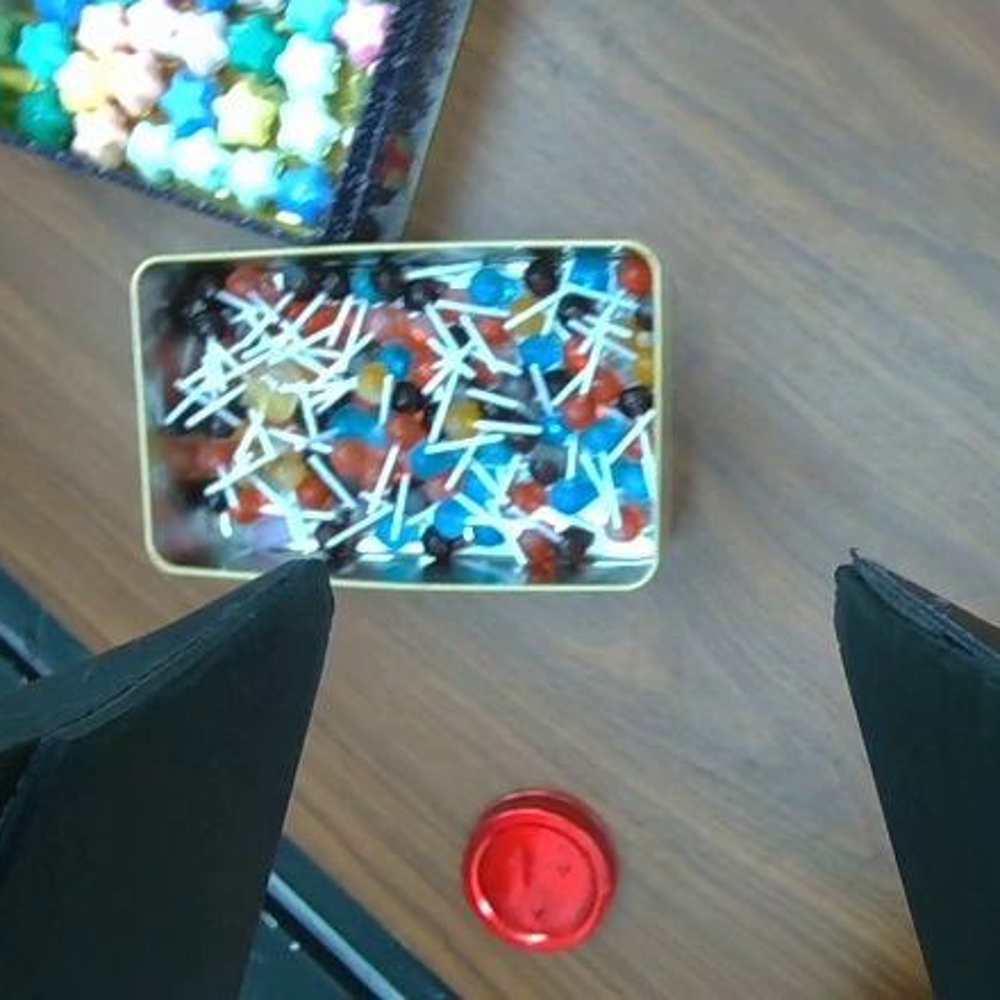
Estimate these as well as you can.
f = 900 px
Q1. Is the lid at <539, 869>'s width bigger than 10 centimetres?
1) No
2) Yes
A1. 1)

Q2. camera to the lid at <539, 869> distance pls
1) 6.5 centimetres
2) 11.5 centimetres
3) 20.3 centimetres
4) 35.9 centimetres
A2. 4)

